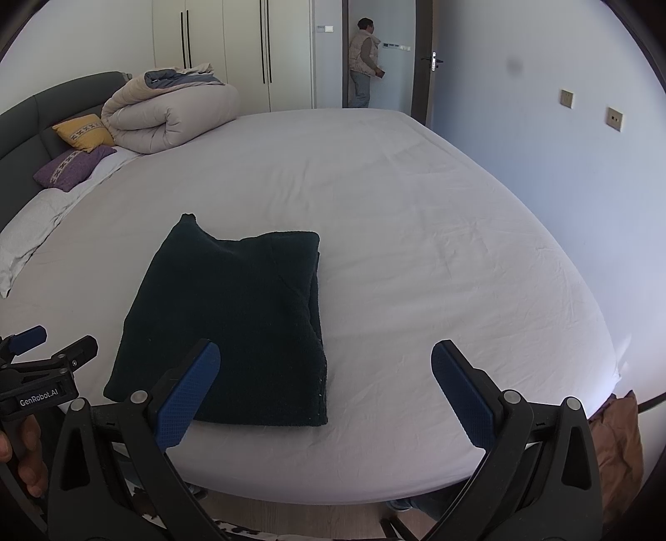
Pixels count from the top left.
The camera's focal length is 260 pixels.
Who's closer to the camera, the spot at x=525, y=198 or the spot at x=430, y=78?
The spot at x=525, y=198

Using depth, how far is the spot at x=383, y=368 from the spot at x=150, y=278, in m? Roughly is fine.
0.28 meters

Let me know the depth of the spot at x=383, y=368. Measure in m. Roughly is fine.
0.23 meters

